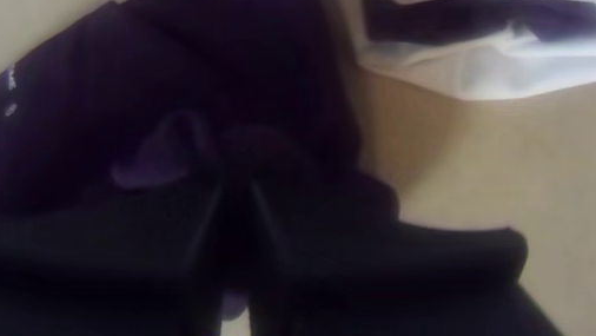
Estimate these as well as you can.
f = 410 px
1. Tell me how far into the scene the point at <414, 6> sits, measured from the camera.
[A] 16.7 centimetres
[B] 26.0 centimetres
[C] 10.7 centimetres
[A] 16.7 centimetres
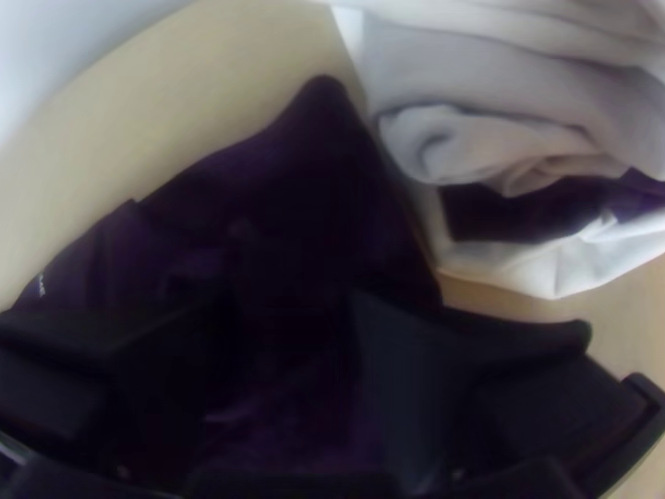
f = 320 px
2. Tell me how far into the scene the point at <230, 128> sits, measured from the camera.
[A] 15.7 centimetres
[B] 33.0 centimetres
[A] 15.7 centimetres
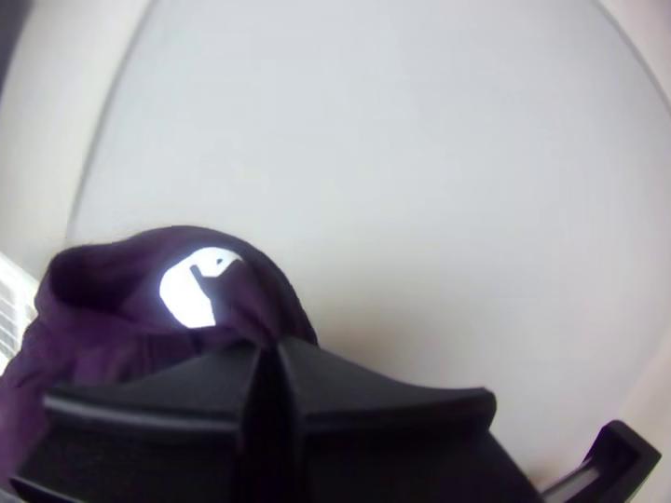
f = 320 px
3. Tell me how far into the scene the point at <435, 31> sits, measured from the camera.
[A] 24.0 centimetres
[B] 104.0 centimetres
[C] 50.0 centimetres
[C] 50.0 centimetres
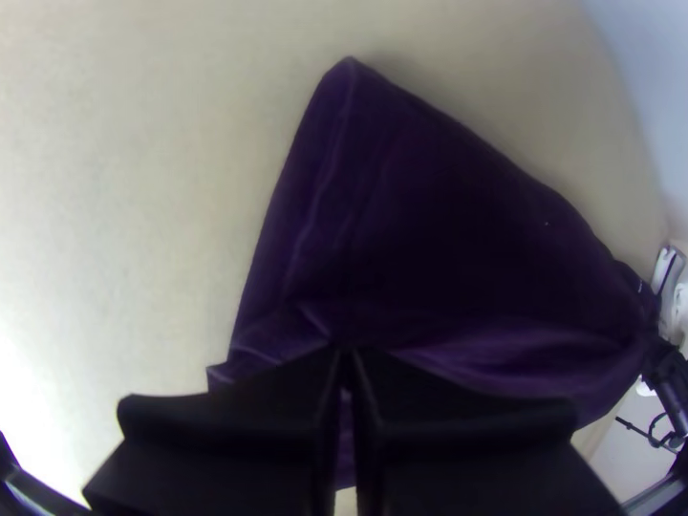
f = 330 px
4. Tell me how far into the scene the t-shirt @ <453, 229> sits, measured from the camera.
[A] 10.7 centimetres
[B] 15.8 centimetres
[B] 15.8 centimetres
